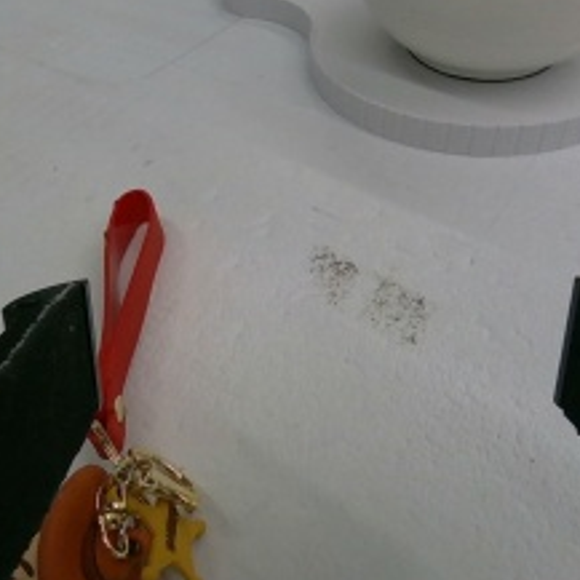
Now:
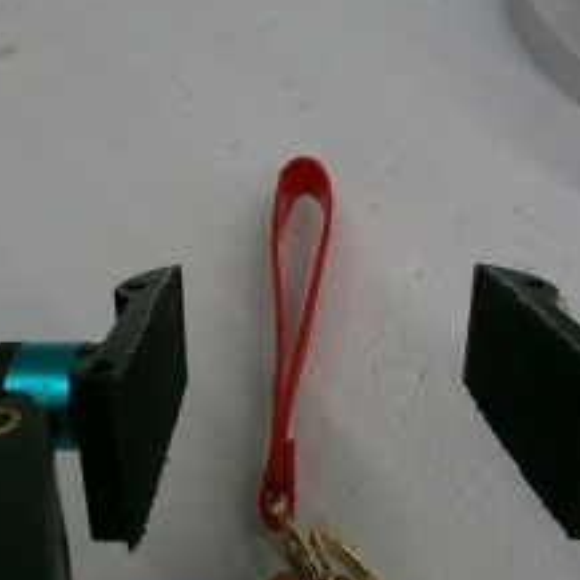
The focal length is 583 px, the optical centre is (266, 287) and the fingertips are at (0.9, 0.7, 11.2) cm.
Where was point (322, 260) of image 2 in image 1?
[153, 264]
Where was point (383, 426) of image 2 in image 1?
[207, 377]
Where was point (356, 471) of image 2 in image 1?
[184, 413]
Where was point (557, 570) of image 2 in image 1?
[349, 457]
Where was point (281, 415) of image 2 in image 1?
[114, 375]
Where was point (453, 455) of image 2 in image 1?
[264, 389]
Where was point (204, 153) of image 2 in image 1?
[64, 207]
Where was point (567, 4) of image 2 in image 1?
[349, 63]
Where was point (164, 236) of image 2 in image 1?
[30, 271]
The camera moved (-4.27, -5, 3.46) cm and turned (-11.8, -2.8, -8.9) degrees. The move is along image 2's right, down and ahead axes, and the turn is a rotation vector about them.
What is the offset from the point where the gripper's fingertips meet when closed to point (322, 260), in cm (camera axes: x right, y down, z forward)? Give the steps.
Match in image 1: (153, 264)
Lens distortion: small
Without the rotation = (153, 264) rotated by (11.8, 2.8, 8.9) degrees = (194, 126)
Shift in y = 126 - 260 = -134 px
Pixels from centre = 126 - 287 = -161 px
Depth = (focal length * move down - pixels from centre * move ahead) / shift = (583 * (-5) - (-161) * 3.46) / (-134) = (-2915 - (-557.06)) / (-134) = -2357.94 / (-134) = 17.6 cm
Right of the camera = (x - centre x) * depth / focal length = (322 - 266) * 17.6 / 583 = 1.7 cm
Down from the camera = (y - centre y) * depth / focal length = (260 - 287) * 17.6 / 583 = -0.8 cm
From the fingertips = (right, down, depth) - fingertips = (1.7, -0.8, 17.6) - (0.9, 0.7, 11.2) = (0.8, -1.5, 6.4) cm
If I closed now, would that point be between the fingertips? no
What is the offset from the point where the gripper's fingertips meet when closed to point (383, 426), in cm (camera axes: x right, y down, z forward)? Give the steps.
Match in image 1: (207, 377)
Lens distortion: small
Without the rotation = (207, 377) rotated by (11.8, 2.8, 8.9) degrees = (232, 249)
Shift in y = 249 - 426 = -177 px
Pixels from centre = 249 - 287 = -38 px
Depth = (focal length * move down - pixels from centre * move ahead) / shift = (583 * (-5) - (-38) * 3.46) / (-177) = (-2915 - (-131.48)) / (-177) = -2783.52 / (-177) = 15.7 cm
Right of the camera = (x - centre x) * depth / focal length = (383 - 266) * 15.7 / 583 = 3.2 cm
Down from the camera = (y - centre y) * depth / focal length = (426 - 287) * 15.7 / 583 = 3.7 cm
From the fingertips = (right, down, depth) - fingertips = (3.2, 3.7, 15.7) - (0.9, 0.7, 11.2) = (2.3, 3.0, 4.5) cm
If I closed now, would that point be between the fingertips? no
